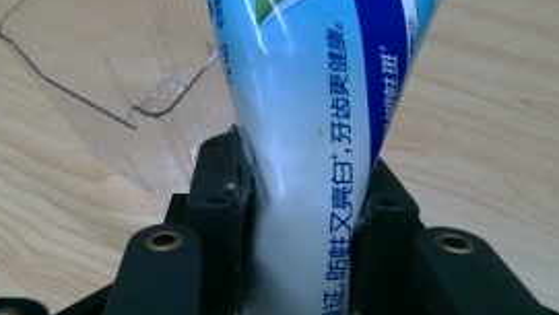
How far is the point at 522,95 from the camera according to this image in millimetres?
292

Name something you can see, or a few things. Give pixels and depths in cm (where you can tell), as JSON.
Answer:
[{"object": "toothpaste tube", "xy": [316, 116], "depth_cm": 6.9}, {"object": "clear plastic box", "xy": [110, 42]}]

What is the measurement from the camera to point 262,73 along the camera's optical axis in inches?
2.70

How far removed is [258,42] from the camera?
68 millimetres

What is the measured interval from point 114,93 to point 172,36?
52 mm

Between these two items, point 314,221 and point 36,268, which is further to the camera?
point 36,268

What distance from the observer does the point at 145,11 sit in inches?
10.61

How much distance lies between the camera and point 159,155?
19.8cm

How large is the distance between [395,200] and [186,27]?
0.727 ft

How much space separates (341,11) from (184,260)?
45 millimetres

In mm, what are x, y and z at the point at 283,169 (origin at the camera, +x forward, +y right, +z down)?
(70, 1, 2)

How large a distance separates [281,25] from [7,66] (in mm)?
348

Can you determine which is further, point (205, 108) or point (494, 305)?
point (205, 108)

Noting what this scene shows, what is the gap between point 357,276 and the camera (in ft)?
0.267

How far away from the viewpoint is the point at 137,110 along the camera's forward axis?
0.551 ft

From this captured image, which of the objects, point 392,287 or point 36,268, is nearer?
point 392,287

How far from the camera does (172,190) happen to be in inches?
9.26

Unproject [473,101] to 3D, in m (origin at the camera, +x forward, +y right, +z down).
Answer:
(0.291, 0.121, -0.035)
